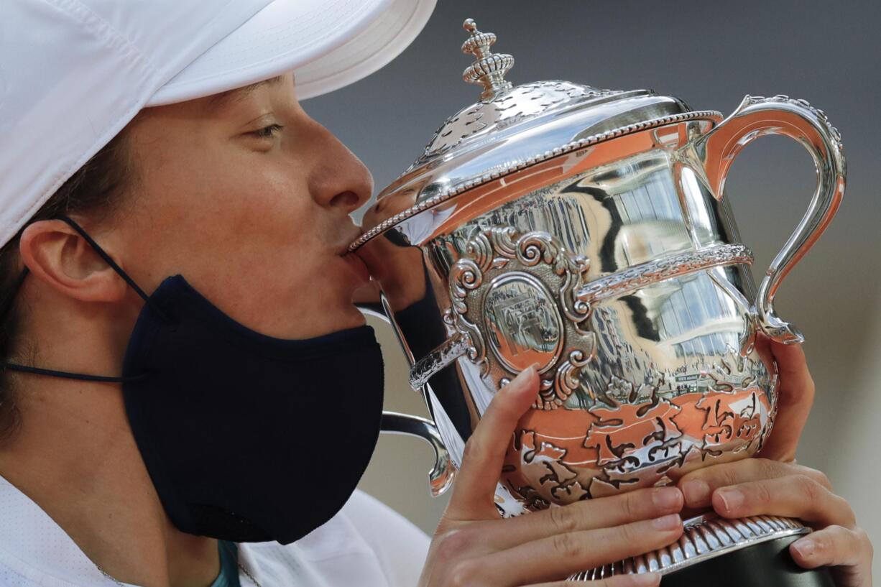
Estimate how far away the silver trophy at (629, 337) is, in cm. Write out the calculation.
Edge pixels: (597, 88), (597, 580)
Real size ≈ 22.1 cm
Size in the image = 580 − 88 = 492 px
Focal length ≈ 8720 px
Depth = focal length × real size ÷ size in the image = 8720 × 22.1 ÷ 492 = 391.7 cm
